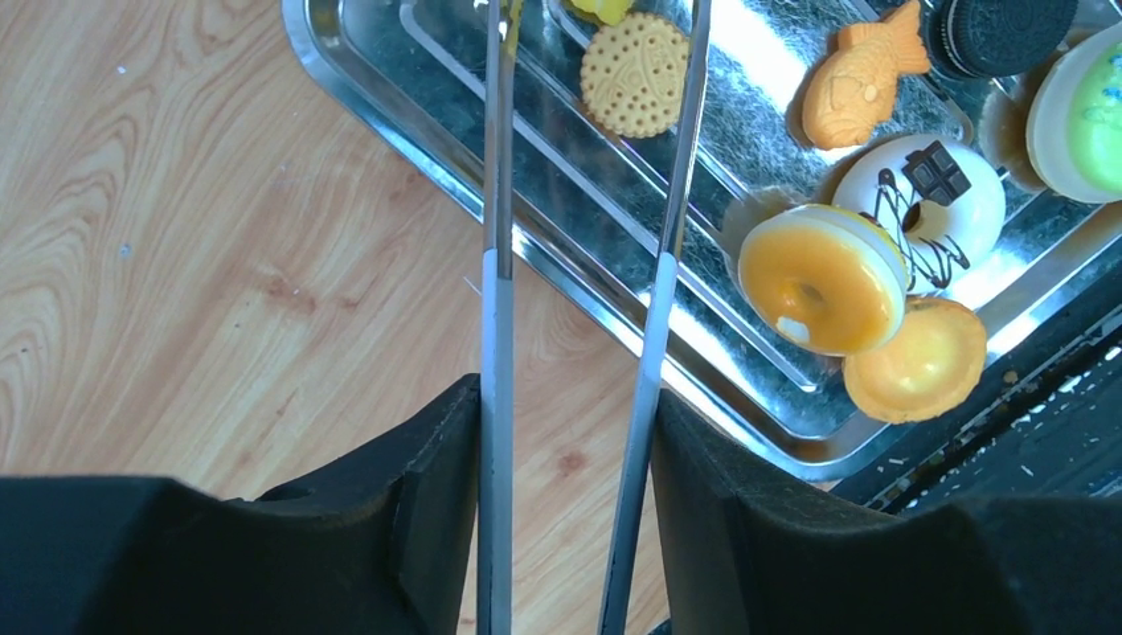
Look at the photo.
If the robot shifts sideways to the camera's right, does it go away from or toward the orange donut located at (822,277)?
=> toward
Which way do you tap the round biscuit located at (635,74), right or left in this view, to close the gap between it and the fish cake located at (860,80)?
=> right
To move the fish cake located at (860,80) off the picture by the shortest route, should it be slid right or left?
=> right
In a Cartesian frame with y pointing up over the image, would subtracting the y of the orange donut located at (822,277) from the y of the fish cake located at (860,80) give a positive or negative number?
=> positive
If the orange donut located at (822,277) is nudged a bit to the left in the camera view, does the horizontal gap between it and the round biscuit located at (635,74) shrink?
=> yes
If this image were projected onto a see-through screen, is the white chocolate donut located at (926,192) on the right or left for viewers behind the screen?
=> left
